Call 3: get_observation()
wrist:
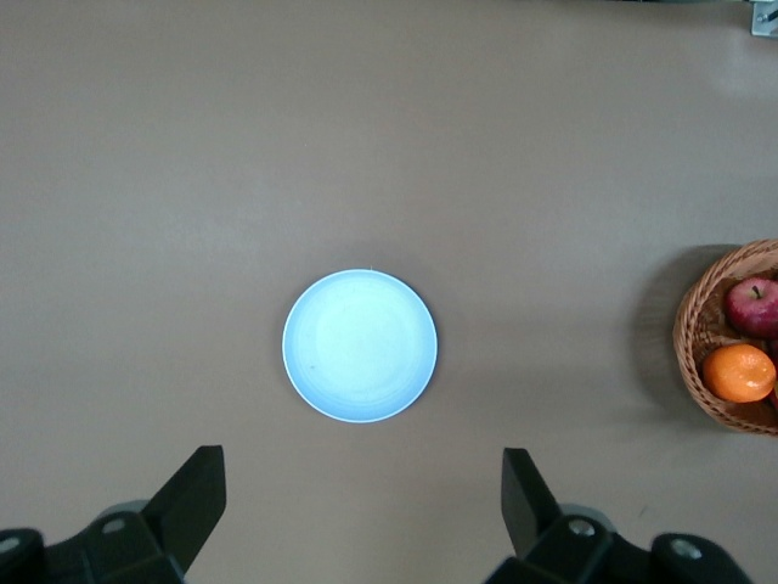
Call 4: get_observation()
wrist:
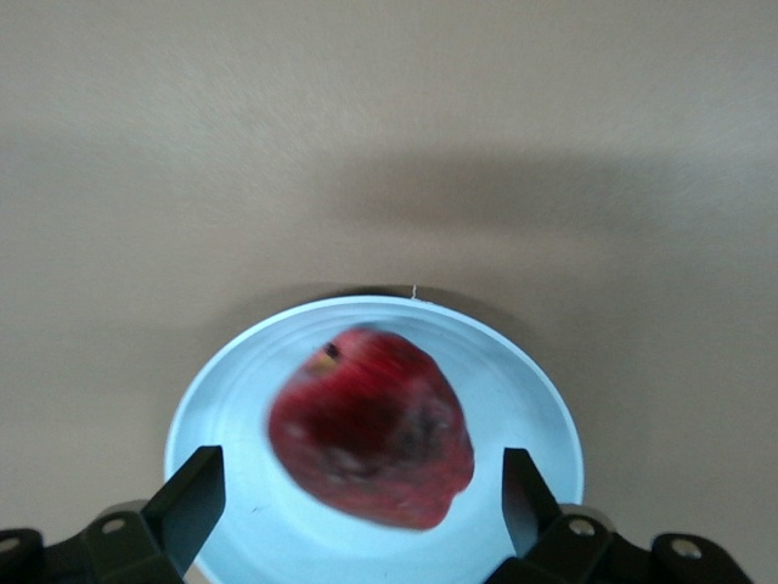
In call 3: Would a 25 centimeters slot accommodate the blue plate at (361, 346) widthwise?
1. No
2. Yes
2
